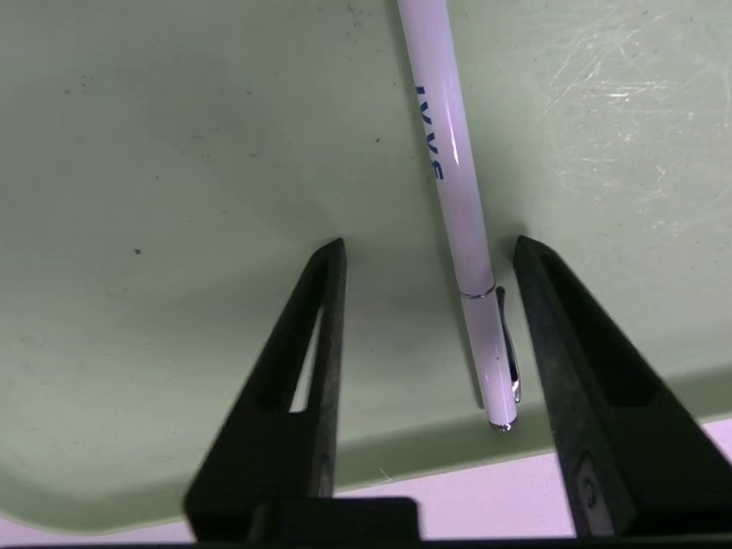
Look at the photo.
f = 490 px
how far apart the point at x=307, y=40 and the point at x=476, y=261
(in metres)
0.059 m
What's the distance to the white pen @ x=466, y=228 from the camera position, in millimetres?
109 mm
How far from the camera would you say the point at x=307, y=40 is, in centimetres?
9.7 cm
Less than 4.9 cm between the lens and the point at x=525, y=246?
no
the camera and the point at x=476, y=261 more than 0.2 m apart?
no
